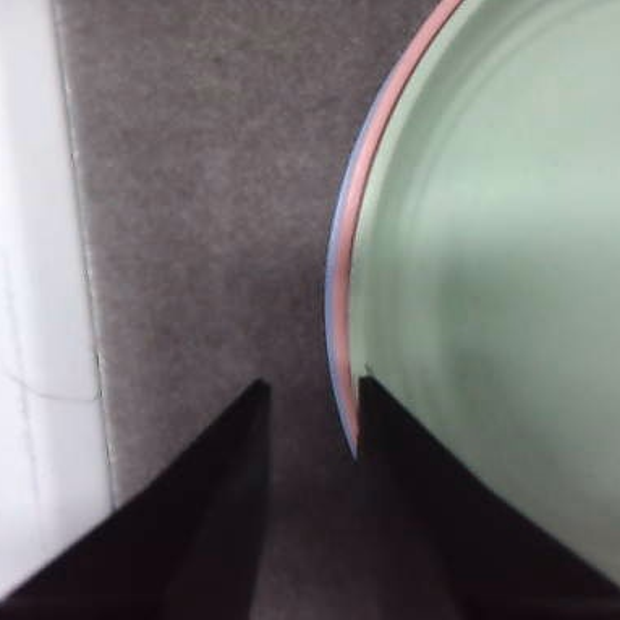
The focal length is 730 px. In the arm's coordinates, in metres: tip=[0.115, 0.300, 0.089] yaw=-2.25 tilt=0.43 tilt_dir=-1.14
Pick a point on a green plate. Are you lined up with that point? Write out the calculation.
Green plate: pixel (591, 201)
Going straight down, the gripper lands at: (261, 345)
Gap right in the picture ≈ 0.083 m
Gap up in the picture ≈ 0.039 m
Picture right, in the arm's axes = (cos(yaw), sin(yaw)) = (cos(-2.25), sin(-2.25)) = (-0.628, -0.778)
Picture up, in the arm's axes = (-sin(yaw), cos(yaw)) = (0.778, -0.628)
Move = gap right × picture right + gap up × picture up = 0.083 × (-0.628, -0.778) + 0.039 × (0.778, -0.628) = (-0.022, -0.089) m
New position = tip + move = (0.115, 0.300) + (-0.022, -0.089) = (0.093, 0.211) m
Length of the move = √((-0.022)² + (-0.089)²) = 0.092 m
Lined up (within 0.02 m)? 0.092 ≥ 0.02, so no
